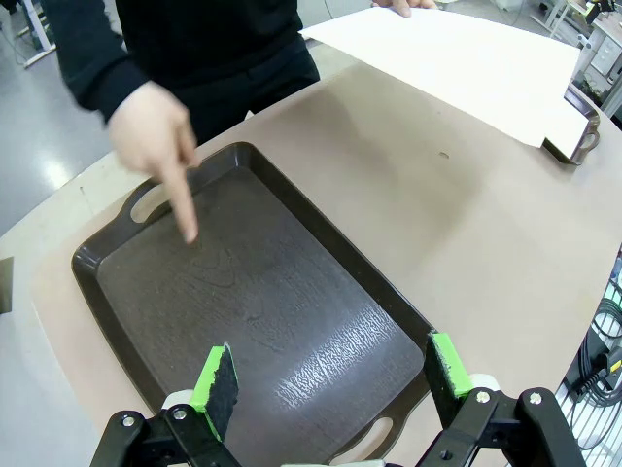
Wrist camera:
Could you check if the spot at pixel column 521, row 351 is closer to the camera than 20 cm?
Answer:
No.
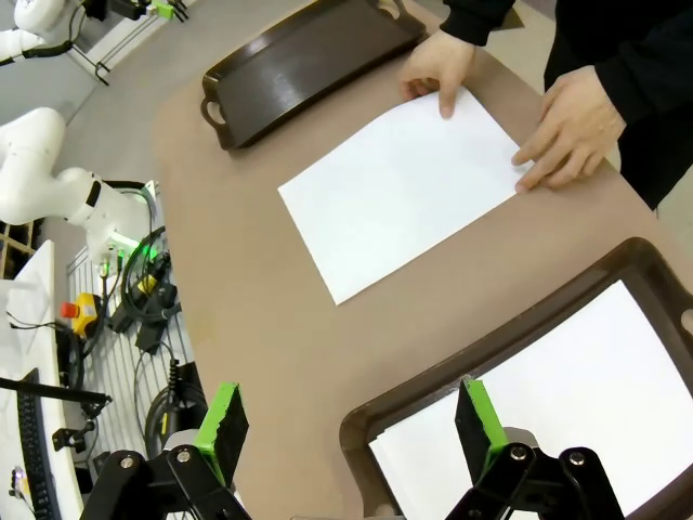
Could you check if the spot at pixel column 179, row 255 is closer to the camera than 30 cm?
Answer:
No.
